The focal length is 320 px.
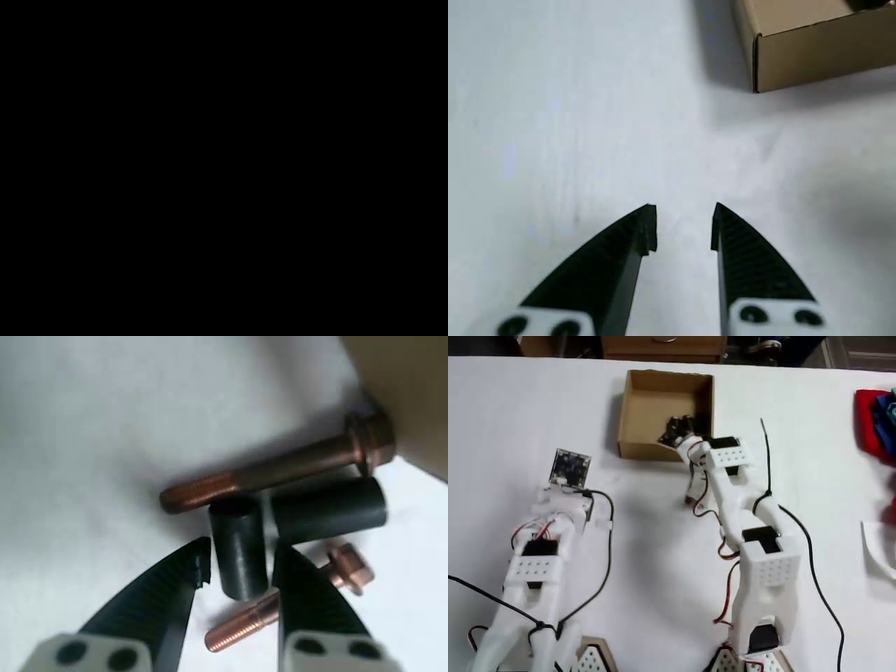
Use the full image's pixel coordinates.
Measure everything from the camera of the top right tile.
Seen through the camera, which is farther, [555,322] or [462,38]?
[462,38]

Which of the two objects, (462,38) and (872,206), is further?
(462,38)

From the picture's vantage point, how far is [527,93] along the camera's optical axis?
260mm

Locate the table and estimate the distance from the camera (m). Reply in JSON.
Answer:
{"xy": [554, 106], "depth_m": 0.247}

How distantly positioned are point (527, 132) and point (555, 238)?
0.300 feet

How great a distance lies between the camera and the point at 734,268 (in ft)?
0.310

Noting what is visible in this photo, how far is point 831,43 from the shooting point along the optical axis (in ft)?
0.567

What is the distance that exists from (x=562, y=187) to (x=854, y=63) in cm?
19.9

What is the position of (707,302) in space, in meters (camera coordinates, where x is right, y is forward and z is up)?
(0.018, 0.164, -0.069)

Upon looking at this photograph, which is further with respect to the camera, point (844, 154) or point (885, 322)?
point (844, 154)

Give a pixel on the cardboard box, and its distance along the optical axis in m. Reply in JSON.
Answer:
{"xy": [819, 50], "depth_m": 0.176}

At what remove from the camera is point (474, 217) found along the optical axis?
0.221m

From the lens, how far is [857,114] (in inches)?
7.33

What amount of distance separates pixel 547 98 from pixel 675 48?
0.108m

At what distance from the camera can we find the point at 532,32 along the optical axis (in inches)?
11.49

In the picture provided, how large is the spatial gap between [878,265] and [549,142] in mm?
216

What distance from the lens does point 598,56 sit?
25.9 centimetres

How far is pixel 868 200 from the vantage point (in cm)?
16.5

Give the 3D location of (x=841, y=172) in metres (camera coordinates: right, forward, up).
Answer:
(0.093, 0.175, -0.003)
